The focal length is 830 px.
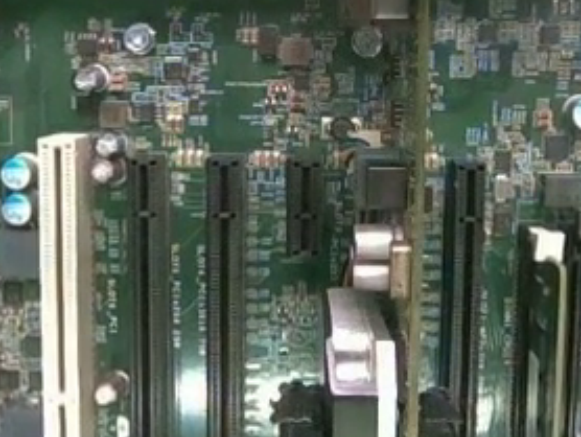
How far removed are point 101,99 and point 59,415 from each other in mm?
82

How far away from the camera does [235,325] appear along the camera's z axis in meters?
0.22

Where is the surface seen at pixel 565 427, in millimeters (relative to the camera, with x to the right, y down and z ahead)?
(73, 55, 219)

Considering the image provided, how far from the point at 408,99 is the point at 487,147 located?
27mm

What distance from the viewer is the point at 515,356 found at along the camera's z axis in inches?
8.64

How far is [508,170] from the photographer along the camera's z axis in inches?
8.36

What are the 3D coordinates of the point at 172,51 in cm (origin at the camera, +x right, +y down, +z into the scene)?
(-3.0, -4.3, 21.2)

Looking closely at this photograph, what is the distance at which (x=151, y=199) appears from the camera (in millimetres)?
215

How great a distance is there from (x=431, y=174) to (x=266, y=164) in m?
0.04

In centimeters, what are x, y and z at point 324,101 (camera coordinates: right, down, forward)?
(0.9, -3.0, 21.2)

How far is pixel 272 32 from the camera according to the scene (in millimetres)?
208

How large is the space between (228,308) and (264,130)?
0.157 feet

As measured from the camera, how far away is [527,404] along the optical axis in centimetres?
21.8

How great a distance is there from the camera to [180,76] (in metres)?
0.21

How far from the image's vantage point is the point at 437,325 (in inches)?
8.60

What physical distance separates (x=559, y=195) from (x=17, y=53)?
14.5 centimetres

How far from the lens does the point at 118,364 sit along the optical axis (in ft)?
0.74

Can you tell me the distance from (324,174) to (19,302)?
3.49 inches
